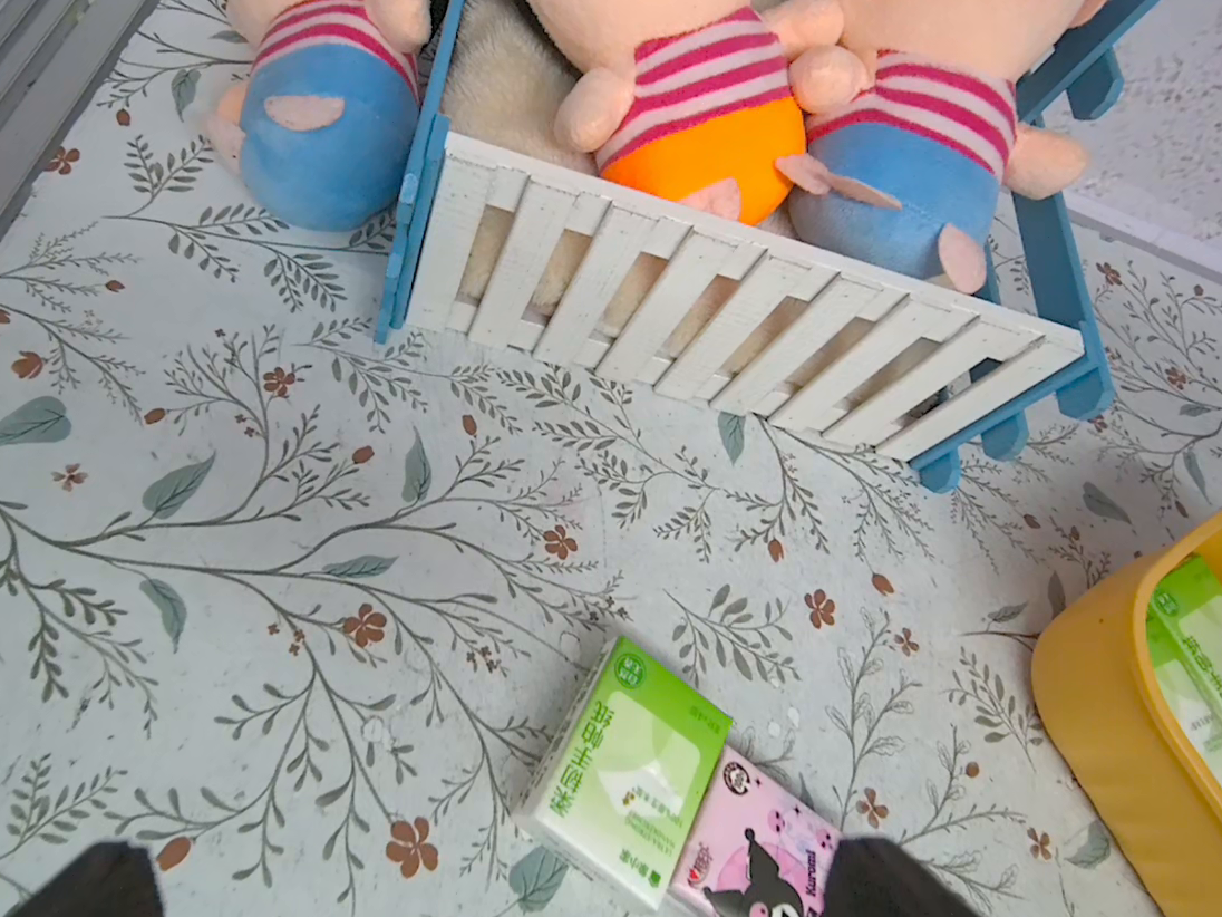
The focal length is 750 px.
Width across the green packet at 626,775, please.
0.05 m
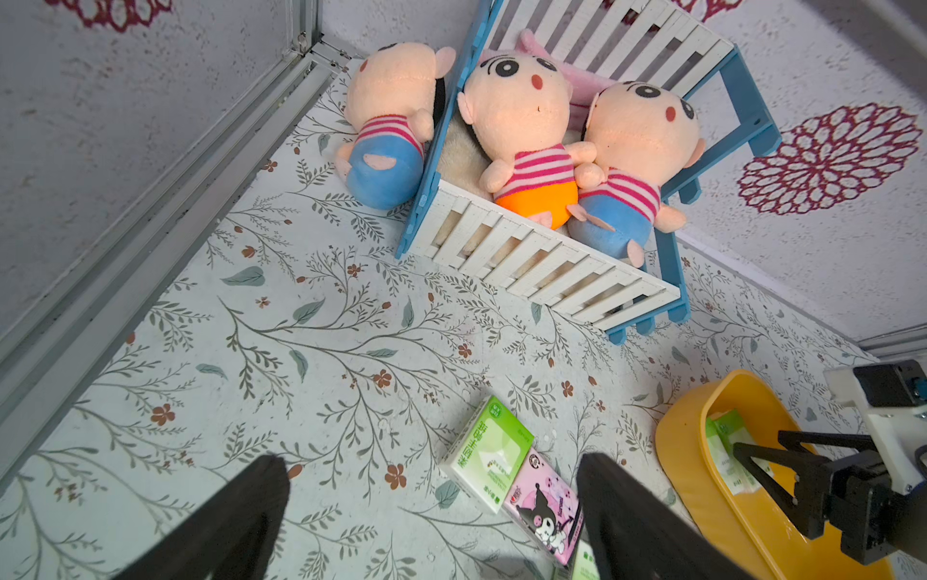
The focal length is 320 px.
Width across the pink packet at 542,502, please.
0.07 m
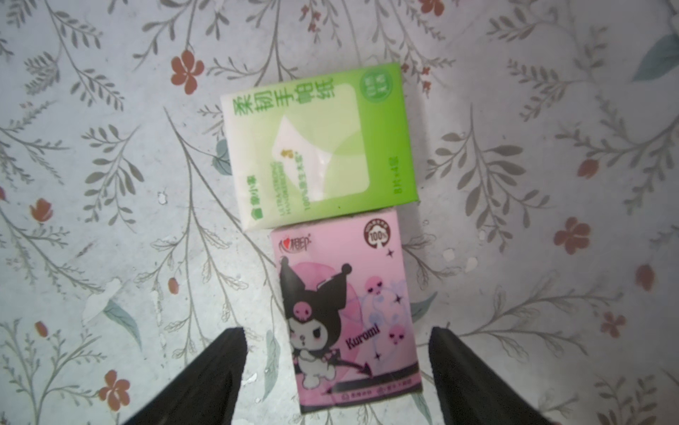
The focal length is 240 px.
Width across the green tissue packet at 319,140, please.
0.07 m
